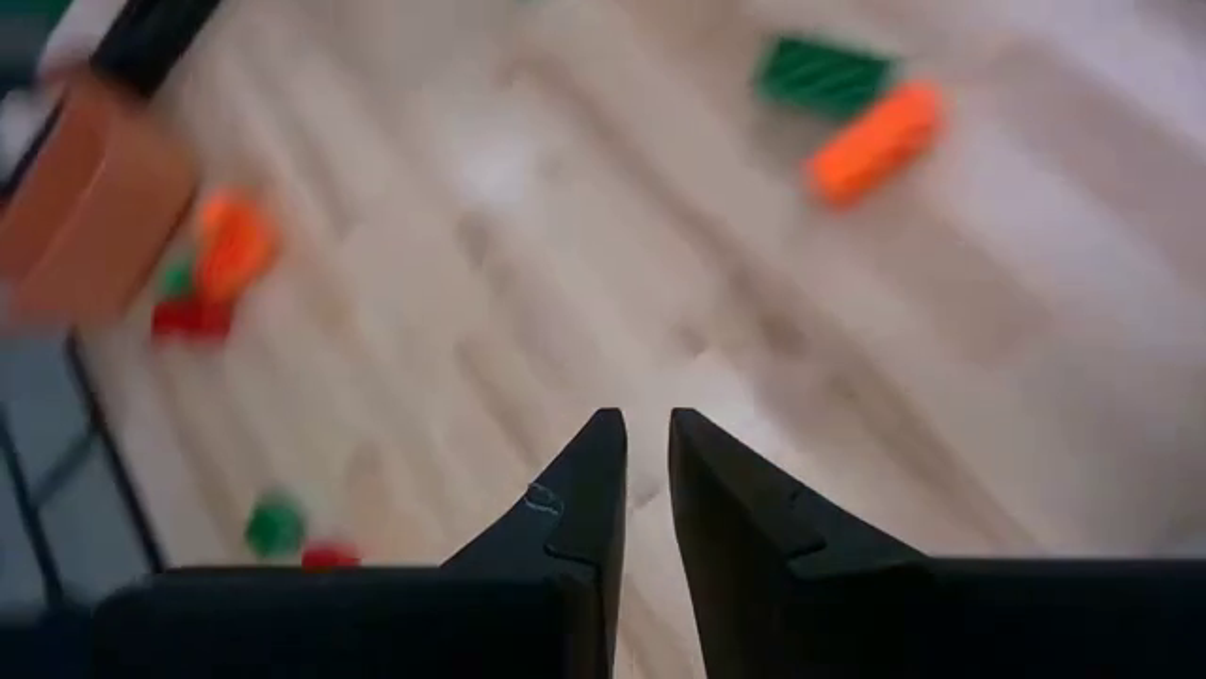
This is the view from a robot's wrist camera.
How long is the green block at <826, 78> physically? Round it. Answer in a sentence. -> In the real world, the longest dimension of the green block at <826, 78> is about 6cm.
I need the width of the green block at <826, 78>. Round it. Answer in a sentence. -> To fit around the green block at <826, 78>, the fingers should spread 3cm.
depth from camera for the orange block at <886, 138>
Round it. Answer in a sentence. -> The image puts the orange block at <886, 138> at a depth of 28cm.
